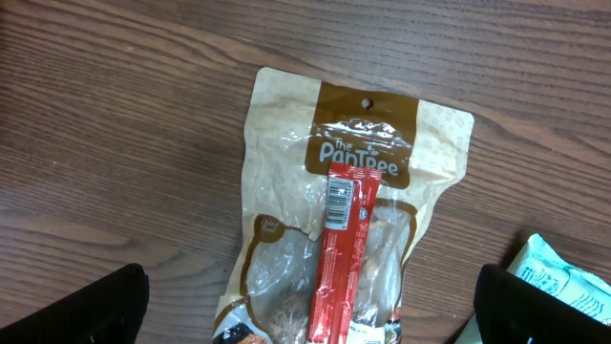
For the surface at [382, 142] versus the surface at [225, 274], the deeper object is the surface at [225, 274].
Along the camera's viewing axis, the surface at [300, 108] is 0.20 m out.
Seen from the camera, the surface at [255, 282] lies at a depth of 0.22 m.
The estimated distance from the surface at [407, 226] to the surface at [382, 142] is 0.06 m.
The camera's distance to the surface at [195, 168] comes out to 0.23 m.
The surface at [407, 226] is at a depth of 0.22 m.
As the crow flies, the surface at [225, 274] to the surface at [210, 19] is 0.19 m.
